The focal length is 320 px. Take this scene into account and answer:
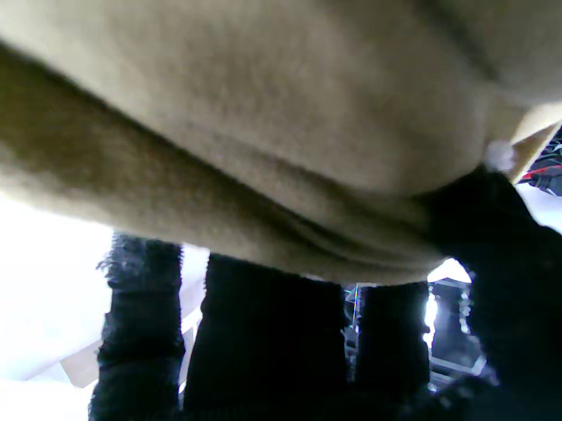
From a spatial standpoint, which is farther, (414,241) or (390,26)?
(414,241)

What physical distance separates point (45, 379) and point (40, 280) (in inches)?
5.93

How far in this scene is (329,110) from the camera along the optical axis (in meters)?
0.062

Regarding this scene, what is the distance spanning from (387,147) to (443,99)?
0.045ft

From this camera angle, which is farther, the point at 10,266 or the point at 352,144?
the point at 10,266

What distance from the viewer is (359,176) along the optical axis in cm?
7.1

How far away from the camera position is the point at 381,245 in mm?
79

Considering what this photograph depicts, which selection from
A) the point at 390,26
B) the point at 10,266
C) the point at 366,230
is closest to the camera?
the point at 390,26

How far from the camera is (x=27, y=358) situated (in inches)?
18.10

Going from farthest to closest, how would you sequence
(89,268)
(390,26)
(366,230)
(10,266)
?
(89,268) > (10,266) > (366,230) > (390,26)

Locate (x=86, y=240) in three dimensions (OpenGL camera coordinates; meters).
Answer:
(-0.315, -0.048, -0.535)

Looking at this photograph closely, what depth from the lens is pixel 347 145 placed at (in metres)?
0.066

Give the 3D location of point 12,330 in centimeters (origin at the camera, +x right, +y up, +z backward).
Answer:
(-36.1, -16.2, -44.1)

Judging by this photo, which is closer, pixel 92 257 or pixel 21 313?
pixel 21 313

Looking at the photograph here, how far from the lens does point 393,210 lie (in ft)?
0.254

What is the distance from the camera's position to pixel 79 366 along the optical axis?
53.3cm

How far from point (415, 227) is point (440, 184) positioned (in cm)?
1.2

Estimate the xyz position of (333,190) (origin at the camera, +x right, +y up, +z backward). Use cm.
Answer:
(1.2, 0.5, -7.4)

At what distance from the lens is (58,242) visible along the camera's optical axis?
493 mm

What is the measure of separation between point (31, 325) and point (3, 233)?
0.454ft

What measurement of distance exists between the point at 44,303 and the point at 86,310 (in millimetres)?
71

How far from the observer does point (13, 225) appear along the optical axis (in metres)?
0.440
